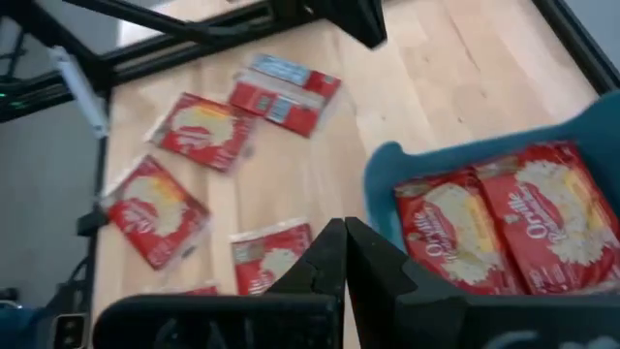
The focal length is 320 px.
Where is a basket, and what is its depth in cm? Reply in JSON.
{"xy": [593, 129], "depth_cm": 31.4}
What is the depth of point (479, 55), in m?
0.451
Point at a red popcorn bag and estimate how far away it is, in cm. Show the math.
Position in the image: (160, 217)
Edges: (129, 240), (181, 188)
Size in the image = √((181 - 129)² + (240 - 188)²) = 74 px
Real size ≈ 10.3 cm
Depth = focal length · real size / size in the image = 320 · 10.3 / 74 = 44.5 cm
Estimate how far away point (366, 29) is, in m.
0.238
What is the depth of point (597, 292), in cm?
29.4
